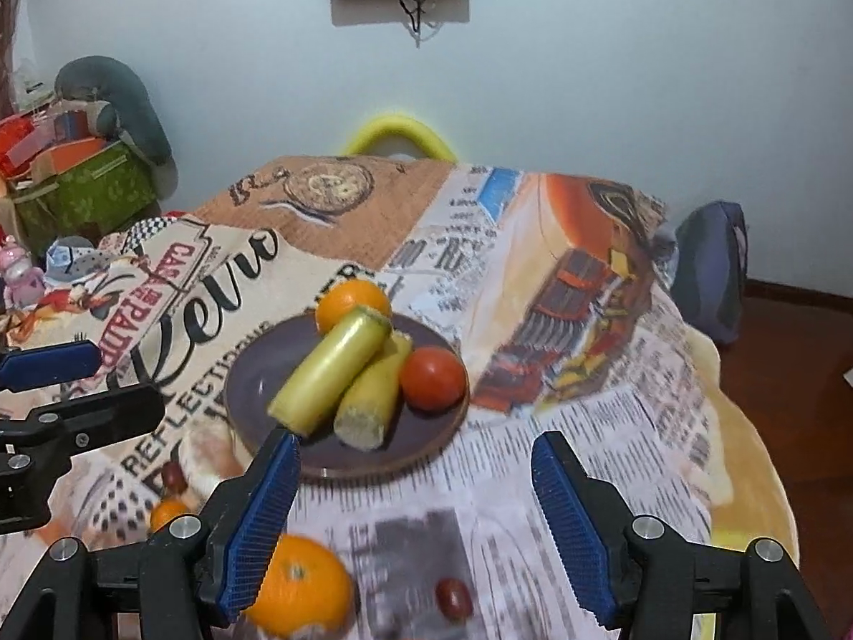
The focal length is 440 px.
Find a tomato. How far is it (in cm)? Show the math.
Position in the image: (434, 378)
Edge pixels: (427, 346), (439, 413)
Size in the image = sqrt((439 - 427)^2 + (413 - 346)^2) = 68 px
Real size ≈ 5.1 cm
Distance from the camera = focal length * real size / size in the image = 440 * 5.1 / 68 = 33.0 cm
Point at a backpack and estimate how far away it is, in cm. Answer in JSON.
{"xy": [710, 269], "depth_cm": 112.3}
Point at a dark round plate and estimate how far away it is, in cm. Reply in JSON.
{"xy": [255, 391], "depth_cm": 34.3}
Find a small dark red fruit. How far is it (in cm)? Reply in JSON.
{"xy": [453, 597], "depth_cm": 21.9}
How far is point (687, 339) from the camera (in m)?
0.42
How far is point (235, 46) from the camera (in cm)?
116.5
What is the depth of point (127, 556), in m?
0.06
